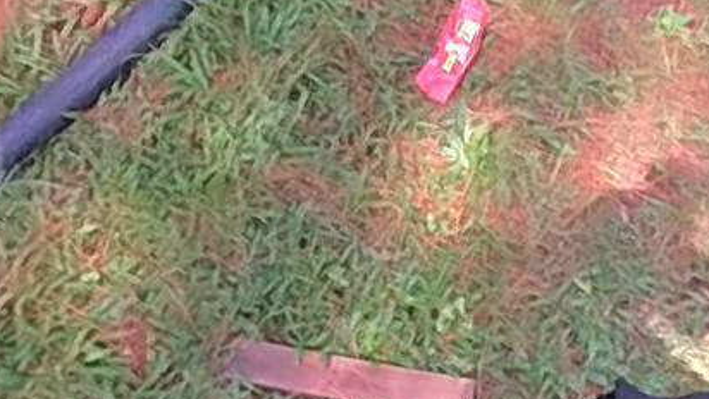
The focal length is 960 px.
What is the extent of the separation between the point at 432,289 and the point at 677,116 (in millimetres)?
540

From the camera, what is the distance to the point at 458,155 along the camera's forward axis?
1.68m

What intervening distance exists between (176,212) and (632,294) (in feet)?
2.62

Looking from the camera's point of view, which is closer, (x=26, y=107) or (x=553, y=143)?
(x=553, y=143)

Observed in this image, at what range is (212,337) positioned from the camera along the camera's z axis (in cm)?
160.3

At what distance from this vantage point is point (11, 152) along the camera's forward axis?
5.953ft

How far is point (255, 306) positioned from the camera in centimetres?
160.1

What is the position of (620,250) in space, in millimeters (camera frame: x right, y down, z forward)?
(445, 84, 1576)

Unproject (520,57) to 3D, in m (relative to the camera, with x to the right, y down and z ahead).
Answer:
(0.301, -0.256, 1.740)

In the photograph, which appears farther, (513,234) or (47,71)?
(47,71)

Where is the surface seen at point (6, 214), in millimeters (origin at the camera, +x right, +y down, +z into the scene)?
(-622, 29, 1768)

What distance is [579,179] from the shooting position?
163.2 cm

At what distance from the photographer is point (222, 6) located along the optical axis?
1869mm

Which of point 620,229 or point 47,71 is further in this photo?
point 47,71

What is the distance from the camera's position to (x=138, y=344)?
63.83 inches

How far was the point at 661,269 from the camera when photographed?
5.095 feet

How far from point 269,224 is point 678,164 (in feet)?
2.35

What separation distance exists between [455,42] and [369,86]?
177 mm

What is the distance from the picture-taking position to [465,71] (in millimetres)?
1732

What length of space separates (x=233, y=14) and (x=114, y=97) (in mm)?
271

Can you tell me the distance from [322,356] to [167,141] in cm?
50.9
